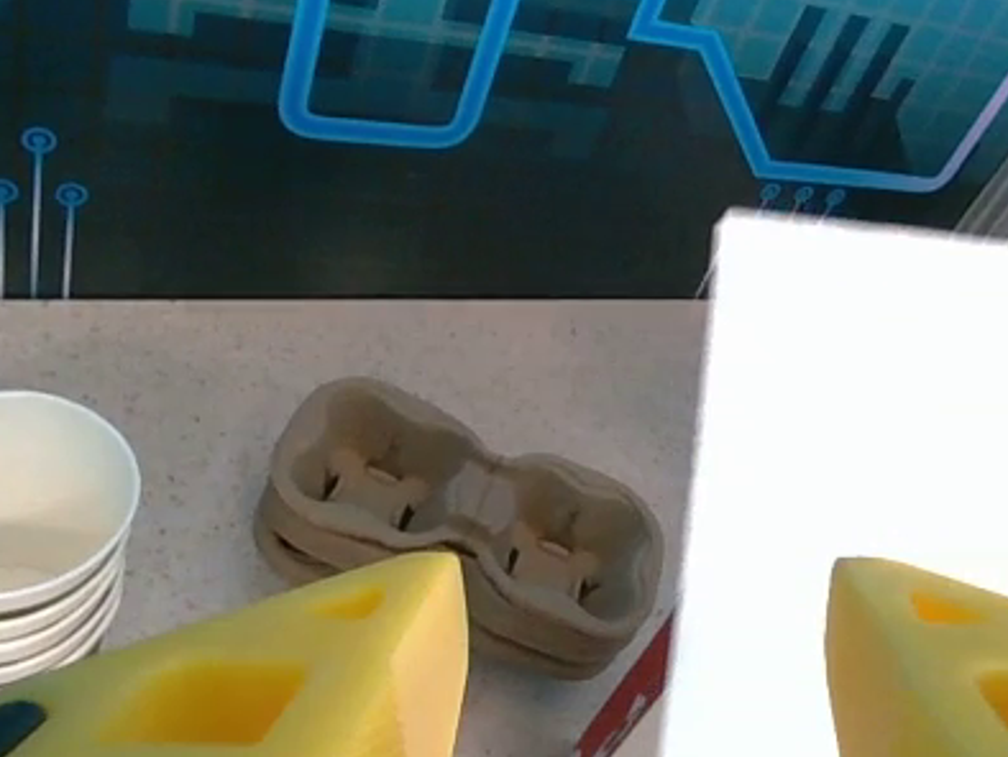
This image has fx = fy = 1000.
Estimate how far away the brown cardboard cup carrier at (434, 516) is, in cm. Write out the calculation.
Physical size ≈ 21.6 cm
Edge pixels: (271, 457), (659, 597)
Size in the image = √((659 - 271)² + (597 - 457)²) = 412 px
Depth = focal length × physical size / size in the image = 1000 × 21.6 / 412 = 52.4 cm
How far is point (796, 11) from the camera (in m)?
0.72
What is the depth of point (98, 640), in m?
0.41
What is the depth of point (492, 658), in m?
0.57
